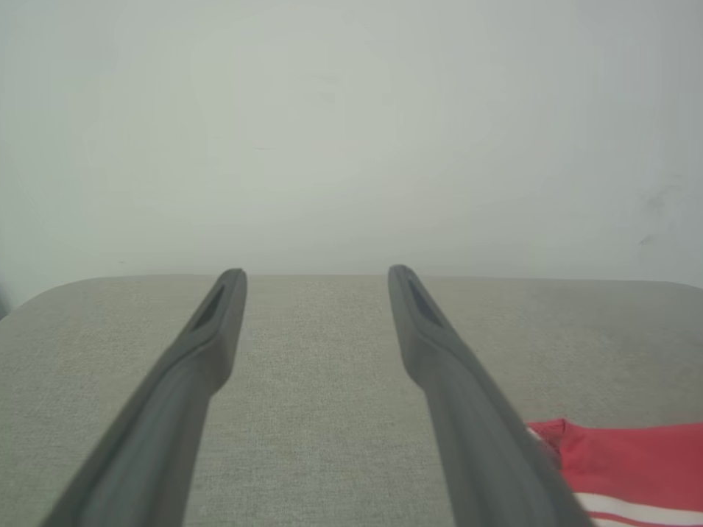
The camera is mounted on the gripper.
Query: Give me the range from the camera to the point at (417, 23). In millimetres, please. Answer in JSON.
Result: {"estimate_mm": 575}
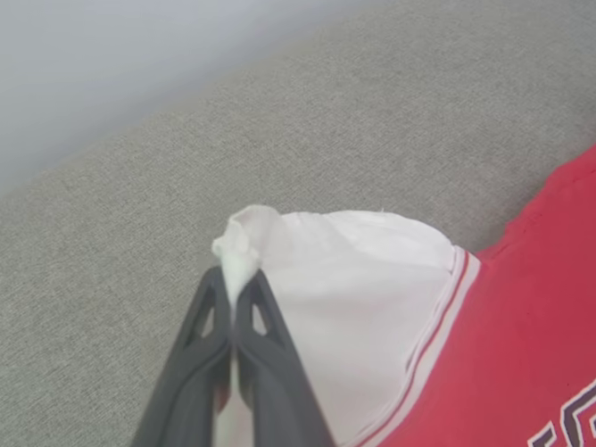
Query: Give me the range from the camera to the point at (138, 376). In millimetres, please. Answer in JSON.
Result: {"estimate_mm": 226}
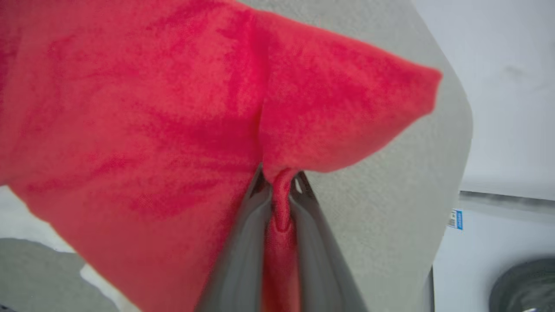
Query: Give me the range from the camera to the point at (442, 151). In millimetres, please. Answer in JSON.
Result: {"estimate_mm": 278}
